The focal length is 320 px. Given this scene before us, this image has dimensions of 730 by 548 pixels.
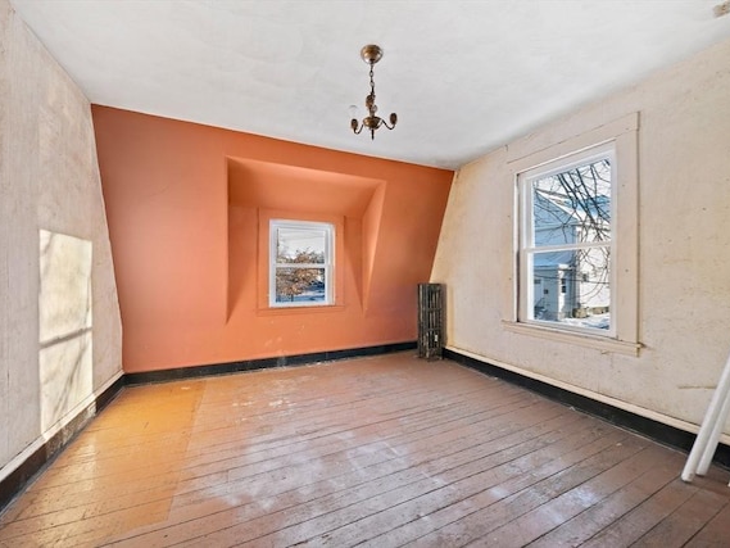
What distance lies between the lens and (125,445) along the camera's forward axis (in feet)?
6.46

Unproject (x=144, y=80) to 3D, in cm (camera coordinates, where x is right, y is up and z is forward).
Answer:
(-145, 127, 202)

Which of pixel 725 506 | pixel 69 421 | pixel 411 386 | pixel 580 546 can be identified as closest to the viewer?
pixel 580 546

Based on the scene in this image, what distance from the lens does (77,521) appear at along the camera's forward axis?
1.35m

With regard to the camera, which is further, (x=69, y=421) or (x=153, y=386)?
(x=153, y=386)

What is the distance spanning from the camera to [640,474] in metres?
1.76

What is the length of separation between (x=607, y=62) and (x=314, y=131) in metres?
2.10

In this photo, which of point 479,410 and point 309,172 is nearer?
point 479,410

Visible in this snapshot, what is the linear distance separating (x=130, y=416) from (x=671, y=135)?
4.25 m

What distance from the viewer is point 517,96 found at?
7.66 feet

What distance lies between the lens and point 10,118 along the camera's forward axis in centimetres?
149

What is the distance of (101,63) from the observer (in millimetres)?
1872

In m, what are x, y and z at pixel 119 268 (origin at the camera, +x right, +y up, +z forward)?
(-2.19, 0.05, 2.74)

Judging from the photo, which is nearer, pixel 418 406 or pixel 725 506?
pixel 725 506

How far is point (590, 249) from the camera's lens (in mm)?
2623

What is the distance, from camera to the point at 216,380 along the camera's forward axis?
3176mm

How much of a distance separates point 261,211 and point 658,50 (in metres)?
3.42

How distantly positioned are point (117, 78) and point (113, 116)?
47 cm

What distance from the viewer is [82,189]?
7.20 ft

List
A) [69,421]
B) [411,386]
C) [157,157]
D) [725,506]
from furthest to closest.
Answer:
[411,386] → [157,157] → [69,421] → [725,506]

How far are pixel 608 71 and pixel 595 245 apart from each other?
1.20 metres

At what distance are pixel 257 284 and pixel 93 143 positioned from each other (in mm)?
1867

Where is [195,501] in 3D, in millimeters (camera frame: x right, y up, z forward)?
(-819, -1093, 1490)
